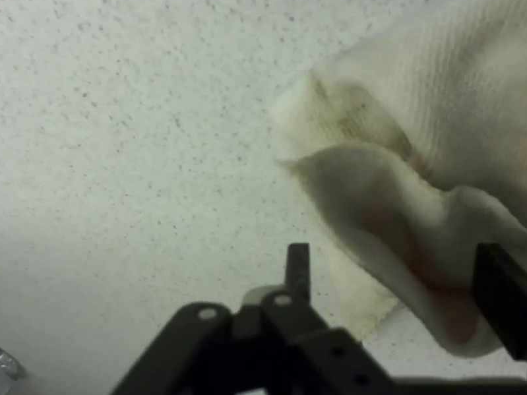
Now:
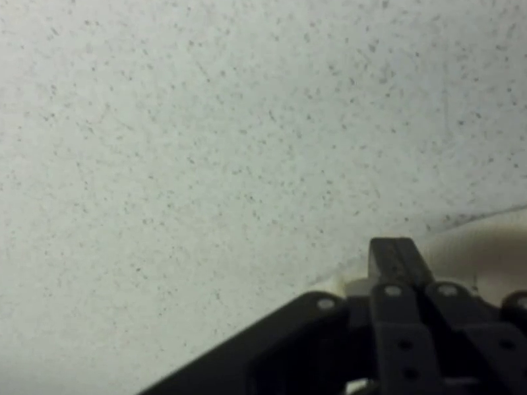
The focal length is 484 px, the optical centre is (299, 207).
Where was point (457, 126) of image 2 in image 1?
out of view
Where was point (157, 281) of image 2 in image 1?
[108, 108]
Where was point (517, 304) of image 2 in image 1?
on the gripper
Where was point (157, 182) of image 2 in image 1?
out of view
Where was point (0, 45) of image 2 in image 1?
out of view
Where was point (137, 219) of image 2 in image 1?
[71, 25]
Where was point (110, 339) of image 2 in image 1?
[70, 185]
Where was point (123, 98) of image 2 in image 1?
out of view
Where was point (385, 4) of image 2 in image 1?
out of view
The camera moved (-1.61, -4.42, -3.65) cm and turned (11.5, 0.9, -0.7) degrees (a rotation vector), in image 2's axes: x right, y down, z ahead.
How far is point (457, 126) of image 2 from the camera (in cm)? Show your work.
Match in image 1: out of view, so can't triangulate
Estimated depth ≈ 18.3 cm
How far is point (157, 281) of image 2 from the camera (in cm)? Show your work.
Match in image 1: (108, 108)
Lens distortion: small
With the camera's turn undone = (108, 108) rotated by (-11.5, -0.9, 0.7) degrees = (104, 204)
Parallax in y = 204 - 281 = -77 px
Pixels from centre = 204 - 207 = -3 px
Depth = (focal length * move down - pixels from centre * move ahead) / parallax = (484 * (-4.42) - (-3) * (-3.65)) / (-77) = (-2139.28 - 10.95) / (-77) = -2150.23 / (-77) = 27.9 cm
